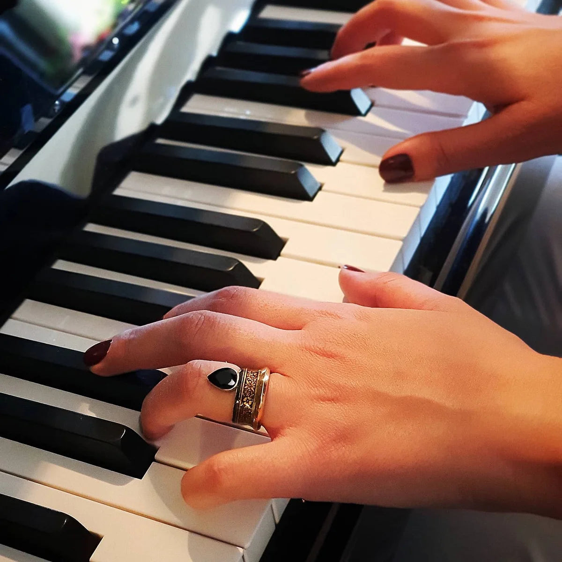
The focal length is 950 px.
| the silver statement ring max extent | 2.3 centimeters |
| depth of the white piano key located at (290, 208) | 41.6 centimeters |
| the black piano key located at (157, 262)/the silver statement ring farther from lens | the black piano key |
